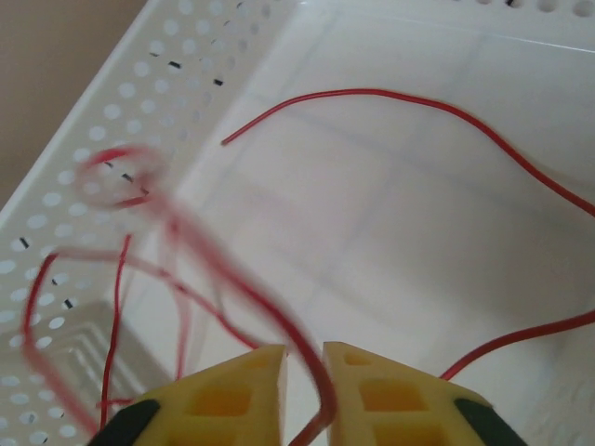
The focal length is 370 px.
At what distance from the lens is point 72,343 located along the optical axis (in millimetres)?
244

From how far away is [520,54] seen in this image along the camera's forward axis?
184mm

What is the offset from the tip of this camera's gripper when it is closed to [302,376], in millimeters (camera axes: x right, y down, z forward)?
(1, 39, 86)

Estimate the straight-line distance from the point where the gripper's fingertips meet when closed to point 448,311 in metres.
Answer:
0.095

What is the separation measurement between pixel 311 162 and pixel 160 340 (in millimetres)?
141

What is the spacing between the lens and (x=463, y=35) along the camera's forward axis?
200 millimetres

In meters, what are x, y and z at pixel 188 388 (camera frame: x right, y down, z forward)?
(-0.020, 0.030, 0.069)

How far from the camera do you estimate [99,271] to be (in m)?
0.242

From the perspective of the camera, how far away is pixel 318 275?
0.193 metres

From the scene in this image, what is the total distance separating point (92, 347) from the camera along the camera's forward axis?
24.1 centimetres

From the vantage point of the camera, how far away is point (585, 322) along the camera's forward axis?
0.138 m

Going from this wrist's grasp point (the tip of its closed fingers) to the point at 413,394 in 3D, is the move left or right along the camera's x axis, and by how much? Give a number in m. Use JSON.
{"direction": "right", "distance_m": 0.020}

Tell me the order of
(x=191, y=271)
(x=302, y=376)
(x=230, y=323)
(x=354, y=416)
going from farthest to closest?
(x=191, y=271) > (x=230, y=323) > (x=302, y=376) > (x=354, y=416)

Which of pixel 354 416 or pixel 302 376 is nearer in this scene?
pixel 354 416

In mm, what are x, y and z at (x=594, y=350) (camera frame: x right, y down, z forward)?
(102, 43, 125)

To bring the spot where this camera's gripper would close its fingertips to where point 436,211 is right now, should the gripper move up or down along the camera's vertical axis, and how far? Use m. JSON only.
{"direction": "up", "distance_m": 0.042}

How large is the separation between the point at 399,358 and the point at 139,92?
0.662 feet

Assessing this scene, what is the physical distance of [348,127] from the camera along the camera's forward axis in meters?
0.215

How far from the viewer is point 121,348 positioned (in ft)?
0.762

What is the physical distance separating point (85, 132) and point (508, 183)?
0.219 m

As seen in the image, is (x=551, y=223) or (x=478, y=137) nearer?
(x=551, y=223)

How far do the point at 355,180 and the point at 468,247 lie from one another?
6.8cm

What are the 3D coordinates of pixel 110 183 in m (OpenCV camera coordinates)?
(-0.115, -0.027, 0.225)

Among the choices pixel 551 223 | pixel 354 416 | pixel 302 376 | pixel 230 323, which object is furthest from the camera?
pixel 230 323

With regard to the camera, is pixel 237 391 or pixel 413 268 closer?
pixel 237 391

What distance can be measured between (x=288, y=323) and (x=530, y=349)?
10.8cm

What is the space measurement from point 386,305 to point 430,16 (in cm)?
16.4
